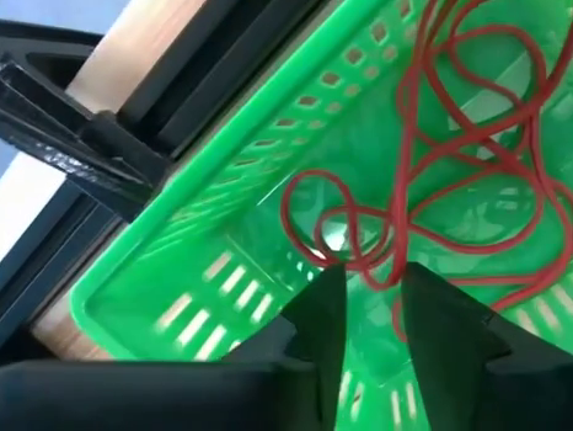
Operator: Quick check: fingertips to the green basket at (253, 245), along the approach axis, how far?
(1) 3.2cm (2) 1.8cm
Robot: 1
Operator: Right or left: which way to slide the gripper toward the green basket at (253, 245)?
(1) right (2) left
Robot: 2
